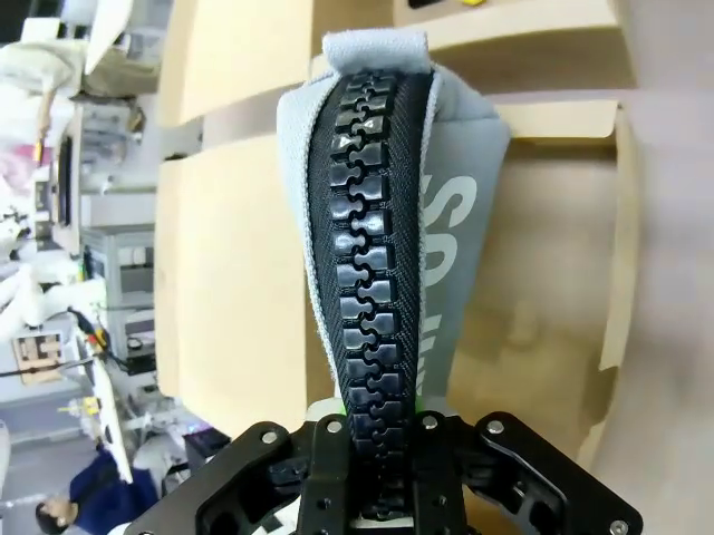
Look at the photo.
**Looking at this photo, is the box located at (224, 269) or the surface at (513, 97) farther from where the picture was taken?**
The box located at (224, 269)

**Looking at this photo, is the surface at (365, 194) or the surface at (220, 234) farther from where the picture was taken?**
The surface at (220, 234)

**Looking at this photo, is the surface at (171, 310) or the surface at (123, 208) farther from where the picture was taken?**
The surface at (123, 208)

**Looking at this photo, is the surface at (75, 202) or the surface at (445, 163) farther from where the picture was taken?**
The surface at (75, 202)

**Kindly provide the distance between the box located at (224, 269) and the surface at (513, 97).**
~24.1 centimeters

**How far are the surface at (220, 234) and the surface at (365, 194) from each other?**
~25.1 centimeters

